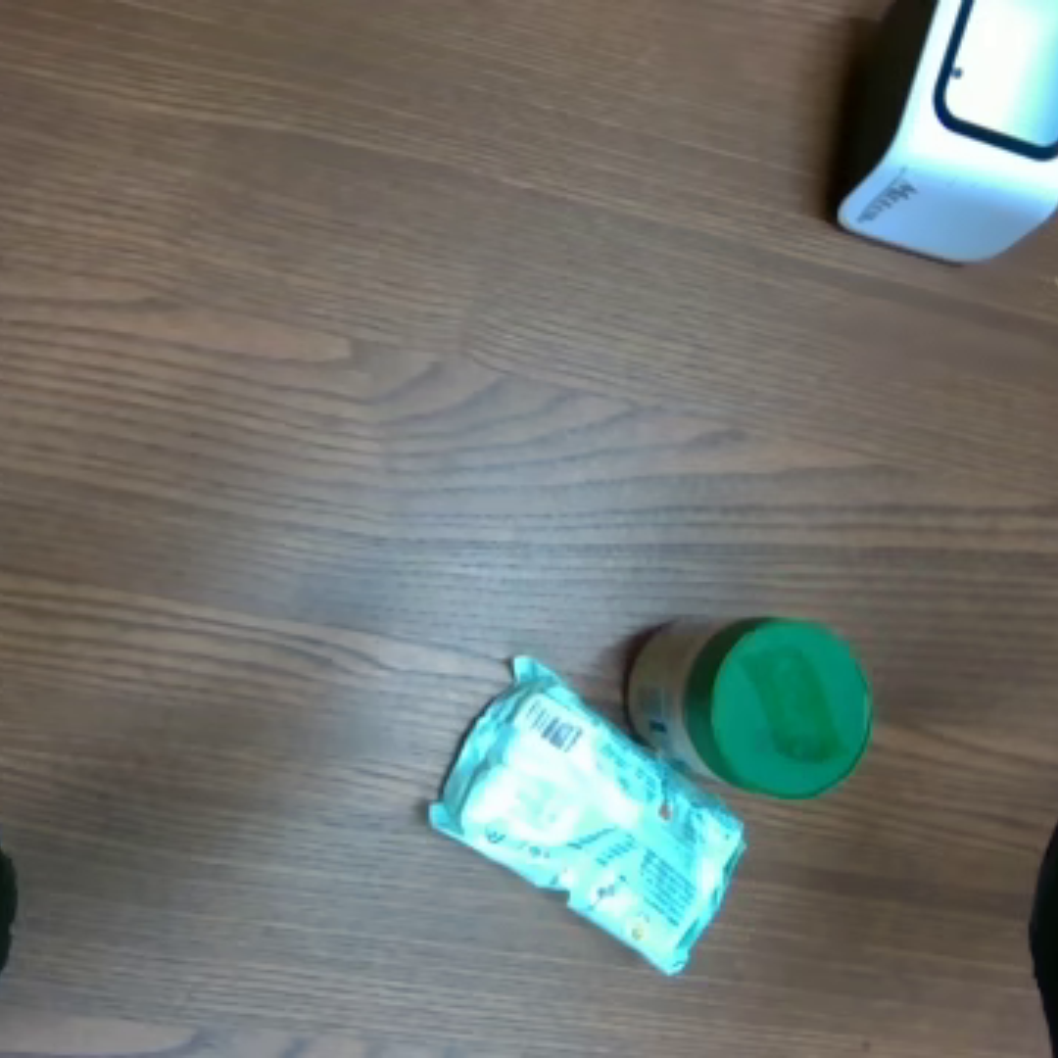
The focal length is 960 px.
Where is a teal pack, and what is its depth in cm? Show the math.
Pixel: (568, 806)
Opposite edges: (471, 735), (723, 893)
Span in pixels = sqrt((723 - 471)^2 + (893 - 735)^2) = 297 px
True span: about 12.0 cm
Depth = focal length * true span / span in pixels = 960 * 12.0 / 297 = 38.8 cm
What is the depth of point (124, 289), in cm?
39.4
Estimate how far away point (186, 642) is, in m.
0.39
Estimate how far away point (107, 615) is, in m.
0.38
